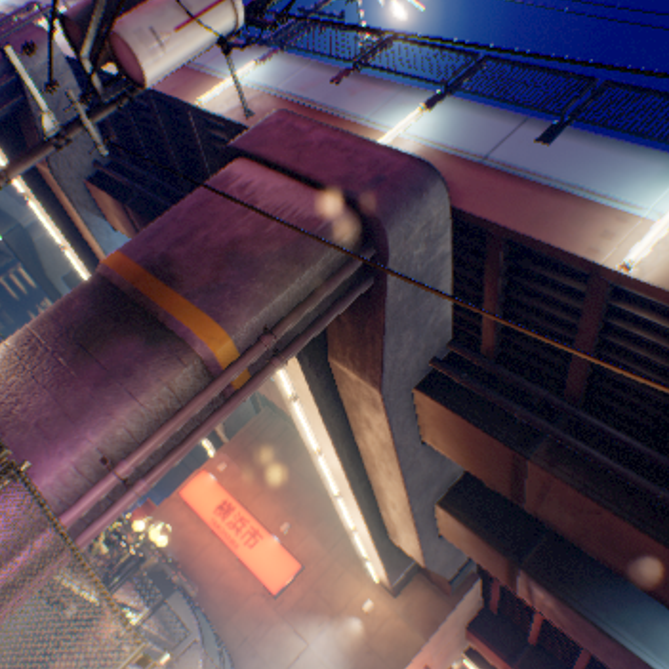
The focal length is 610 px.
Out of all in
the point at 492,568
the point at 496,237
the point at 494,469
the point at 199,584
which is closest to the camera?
the point at 496,237

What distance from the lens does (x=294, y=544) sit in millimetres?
24281

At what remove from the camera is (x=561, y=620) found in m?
15.2

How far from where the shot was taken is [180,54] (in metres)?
7.54

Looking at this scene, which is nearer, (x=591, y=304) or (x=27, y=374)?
(x=27, y=374)

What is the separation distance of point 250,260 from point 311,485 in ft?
60.0

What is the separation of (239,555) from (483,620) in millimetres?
10134

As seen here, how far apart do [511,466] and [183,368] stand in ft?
21.2

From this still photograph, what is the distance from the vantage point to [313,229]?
9364mm

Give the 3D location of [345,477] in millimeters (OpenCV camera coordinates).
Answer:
(247, 3557, 15046)

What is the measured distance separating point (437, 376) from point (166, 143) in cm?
1007

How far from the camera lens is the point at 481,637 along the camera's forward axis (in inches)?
947

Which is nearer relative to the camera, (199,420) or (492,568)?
(199,420)

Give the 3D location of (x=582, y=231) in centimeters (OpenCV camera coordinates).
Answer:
(359, -149, 921)

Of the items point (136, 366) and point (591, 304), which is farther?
point (591, 304)

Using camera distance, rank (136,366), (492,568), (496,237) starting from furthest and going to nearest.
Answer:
(492,568) → (496,237) → (136,366)

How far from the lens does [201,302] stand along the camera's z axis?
8821 millimetres

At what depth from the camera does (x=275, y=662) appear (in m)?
21.5

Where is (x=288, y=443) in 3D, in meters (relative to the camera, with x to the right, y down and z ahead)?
(-2.14, 4.94, 27.40)

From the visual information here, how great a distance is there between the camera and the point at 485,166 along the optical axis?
1064 cm

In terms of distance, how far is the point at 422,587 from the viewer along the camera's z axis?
73.1 ft

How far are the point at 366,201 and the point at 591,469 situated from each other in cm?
585

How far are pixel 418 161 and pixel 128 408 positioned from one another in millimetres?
5770
